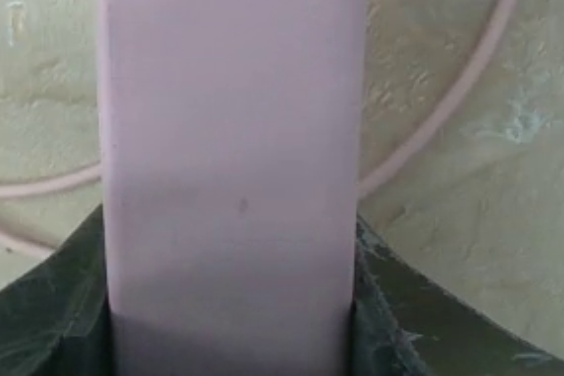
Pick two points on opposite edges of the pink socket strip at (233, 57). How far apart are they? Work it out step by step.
Physical span ≈ 2.7 cm
Endpoints: (97, 57), (363, 57)
Apparent span = 363 - 97 = 266 px
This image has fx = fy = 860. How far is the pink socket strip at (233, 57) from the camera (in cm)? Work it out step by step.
Depth = focal length × physical span / apparent span = 860 × 2.7 / 266 = 8.7 cm
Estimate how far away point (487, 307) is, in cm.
15.8
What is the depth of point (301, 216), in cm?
9.2
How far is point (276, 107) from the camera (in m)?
0.089
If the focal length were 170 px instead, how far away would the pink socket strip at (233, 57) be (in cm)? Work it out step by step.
Depth = focal length × physical span / apparent span = 170 × 2.7 / 266 = 1.7 cm
